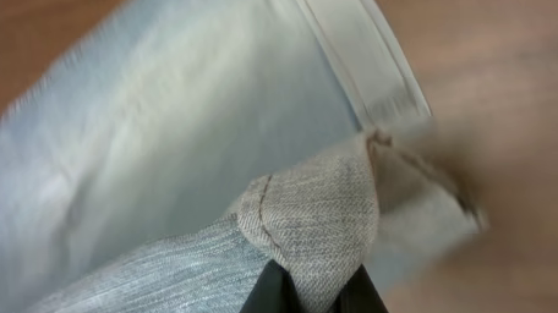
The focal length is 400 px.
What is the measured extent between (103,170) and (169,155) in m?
0.066

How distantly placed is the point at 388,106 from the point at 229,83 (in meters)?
0.110

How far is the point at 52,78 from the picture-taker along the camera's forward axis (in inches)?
13.70

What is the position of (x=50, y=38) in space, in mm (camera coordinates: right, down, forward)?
(-193, -101, 349)

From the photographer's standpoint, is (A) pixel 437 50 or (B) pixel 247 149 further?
(B) pixel 247 149

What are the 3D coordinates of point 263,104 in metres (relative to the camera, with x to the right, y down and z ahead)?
(-0.009, -0.034, 0.261)

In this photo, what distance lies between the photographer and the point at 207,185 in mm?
280

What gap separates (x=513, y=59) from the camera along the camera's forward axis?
19.6 cm

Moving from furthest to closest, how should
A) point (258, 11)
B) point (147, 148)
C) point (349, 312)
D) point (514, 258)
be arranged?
point (147, 148)
point (258, 11)
point (514, 258)
point (349, 312)

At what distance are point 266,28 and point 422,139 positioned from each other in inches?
4.87

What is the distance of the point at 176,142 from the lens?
29.2 centimetres

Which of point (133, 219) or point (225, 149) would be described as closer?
point (225, 149)

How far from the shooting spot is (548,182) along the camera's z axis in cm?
19.0

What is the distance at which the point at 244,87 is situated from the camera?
0.875ft

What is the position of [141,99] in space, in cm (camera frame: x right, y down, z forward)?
(-10.3, -4.3, 30.5)

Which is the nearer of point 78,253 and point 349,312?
point 349,312

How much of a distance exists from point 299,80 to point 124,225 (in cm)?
17.6

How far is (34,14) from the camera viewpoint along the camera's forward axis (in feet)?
1.174

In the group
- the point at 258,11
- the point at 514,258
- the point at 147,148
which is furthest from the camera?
the point at 147,148

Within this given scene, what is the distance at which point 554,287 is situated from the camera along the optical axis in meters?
0.190

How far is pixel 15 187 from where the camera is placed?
36.9 centimetres

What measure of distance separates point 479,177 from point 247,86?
0.502 ft

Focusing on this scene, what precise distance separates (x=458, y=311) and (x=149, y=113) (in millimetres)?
243
